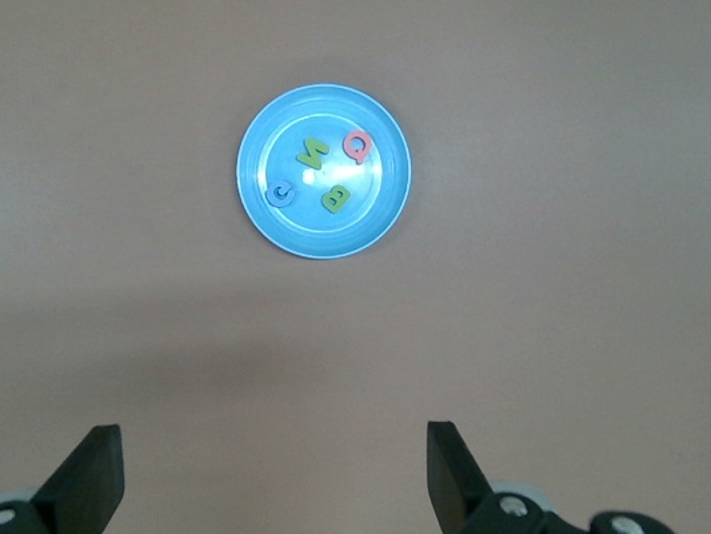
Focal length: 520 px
Camera-to-blue plate range?
Options: 32 cm | 61 cm
61 cm
Find the true width of the blue plate.
Options: 35 cm | 20 cm | 11 cm | 61 cm
20 cm
